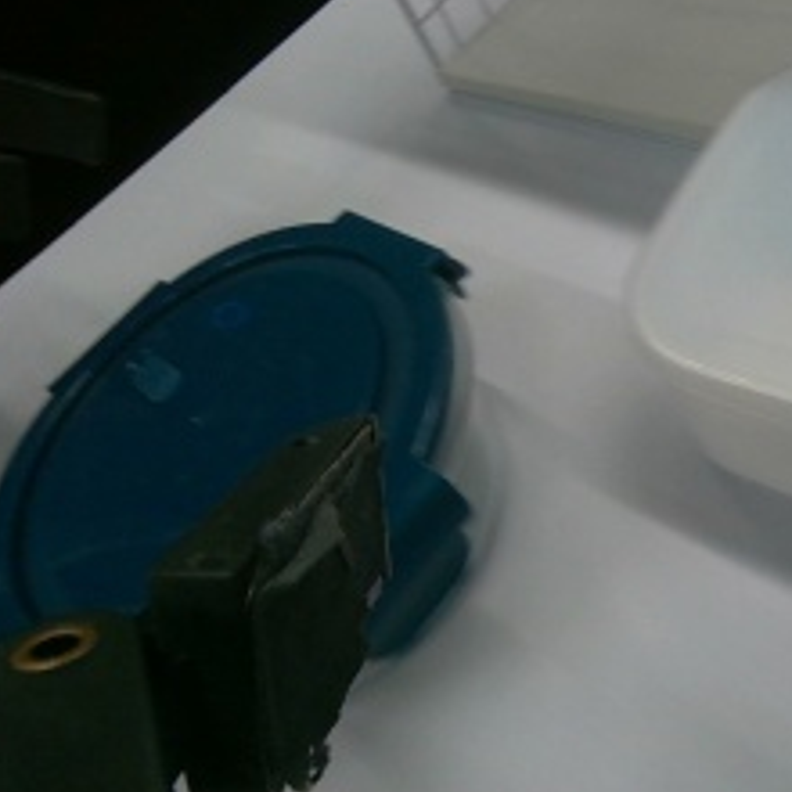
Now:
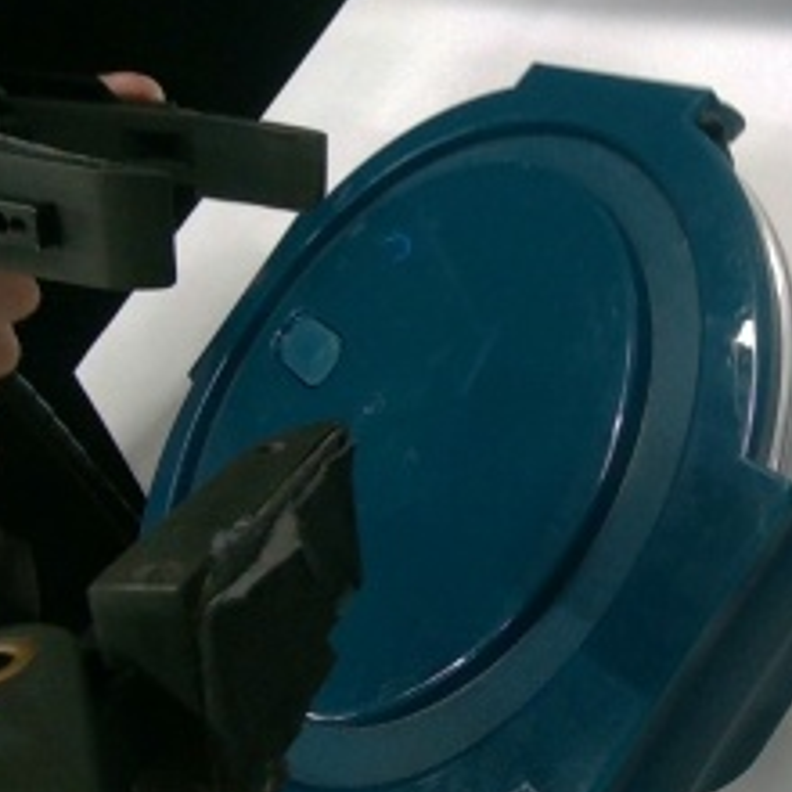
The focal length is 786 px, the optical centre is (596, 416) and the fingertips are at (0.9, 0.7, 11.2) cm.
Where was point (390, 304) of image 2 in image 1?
[220, 353]
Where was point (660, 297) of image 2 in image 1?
[393, 368]
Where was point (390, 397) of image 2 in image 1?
[214, 415]
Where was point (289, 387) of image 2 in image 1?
[135, 403]
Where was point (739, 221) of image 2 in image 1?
[446, 331]
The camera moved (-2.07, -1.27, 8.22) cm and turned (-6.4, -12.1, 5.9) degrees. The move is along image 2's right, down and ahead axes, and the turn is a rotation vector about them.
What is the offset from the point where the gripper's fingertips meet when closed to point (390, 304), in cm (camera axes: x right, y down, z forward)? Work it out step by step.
In image 1: (220, 353)
Lens distortion: small
With the camera's turn undone = (220, 353) rotated by (6.4, 12.1, -5.9) degrees = (396, 300)
Disparity in x = 396 − 390 = 6 px, too small to triangulate
Estimated depth ≈ 15.4 cm
Right of the camera = (x − centre x) × depth ÷ focal length = (390 − 596) × 15.4 ÷ 786 = -4.0 cm
Down from the camera = (y − centre y) × depth ÷ focal length = (304 − 416) × 15.4 ÷ 786 = -2.2 cm
Offset = (right, down, depth) − fingertips = (-4.0, -2.2, 15.4) − (0.9, 0.7, 11.2) = (-4.9, -2.9, 4.2) cm
Is that point where the fingertips would close? no
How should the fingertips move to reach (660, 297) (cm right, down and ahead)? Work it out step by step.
In image 1: (393, 368)
Lens distortion: small
With the camera's turn undone = (393, 368) rotated by (6.4, 12.1, -5.9) degrees = (554, 294)
Disparity in x = 554 − 660 = -106 px
Pixels from centre = 554 − 596 = -42 px
Depth = (focal length × move right − pixels from centre × move ahead) ÷ disparity = (786 × (-2.07) − (-42) × 8.22) ÷ (-106) = (-1627.02 − (-345.24)) ÷ (-106) = -1281.78 ÷ (-106) = 12.1 cm
Right of the camera = (x − centre x) × depth ÷ focal length = (660 − 596) × 12.1 ÷ 786 = 1.0 cm
Down from the camera = (y − centre y) × depth ÷ focal length = (297 − 416) × 12.1 ÷ 786 = -1.8 cm
Offset = (right, down, depth) − fingertips = (1.0, -1.8, 12.1) − (0.9, 0.7, 11.2) = (0.1, -2.5, 0.9) cm
Is that point where the fingertips would close? no
